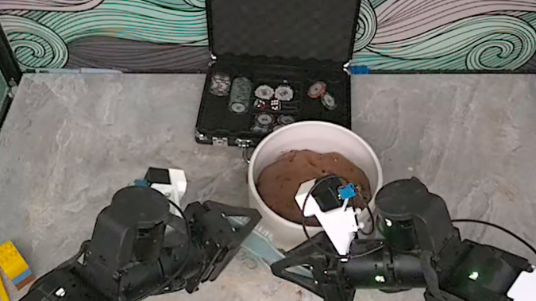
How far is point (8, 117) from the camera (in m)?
1.159
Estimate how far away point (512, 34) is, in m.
1.209
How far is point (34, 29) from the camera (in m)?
1.188
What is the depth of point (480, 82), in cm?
122.2
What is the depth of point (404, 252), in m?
0.600
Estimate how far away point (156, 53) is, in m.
1.228
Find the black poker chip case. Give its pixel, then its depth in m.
(298, 36), 1.152 m
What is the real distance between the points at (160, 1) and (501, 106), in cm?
72.3
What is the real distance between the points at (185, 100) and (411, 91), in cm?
47.2
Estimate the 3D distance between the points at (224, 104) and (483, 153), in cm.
51.1
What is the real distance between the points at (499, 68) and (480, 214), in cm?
40.6
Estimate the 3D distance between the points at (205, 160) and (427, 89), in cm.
49.0
